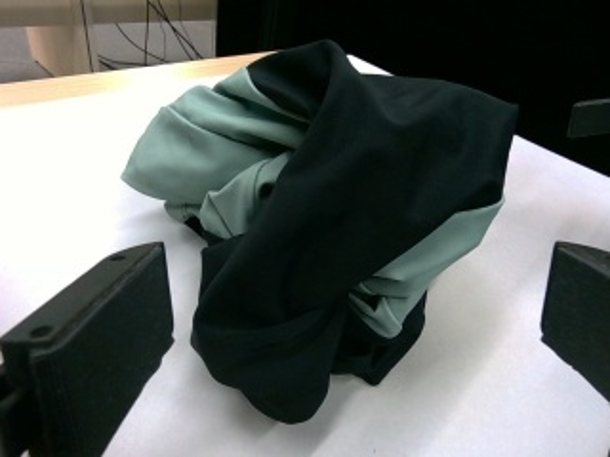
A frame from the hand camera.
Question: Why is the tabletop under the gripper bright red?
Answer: It isn't red; the tabletop is white.

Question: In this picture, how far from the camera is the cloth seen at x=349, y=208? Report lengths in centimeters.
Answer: 16.2 cm.

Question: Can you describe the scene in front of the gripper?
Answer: A crumpled piece of black and pale green fabric lies on a white table with a light wood-coloured edge. Dark gripper parts show at the left and right sides of the view. Some thin dark cables hang in the background at the upper left.

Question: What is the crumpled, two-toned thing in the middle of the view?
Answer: It is a piece of fabric, such as a cloth or garment.

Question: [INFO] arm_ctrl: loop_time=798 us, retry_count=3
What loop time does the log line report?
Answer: The log line reports a loop time of 798 us.

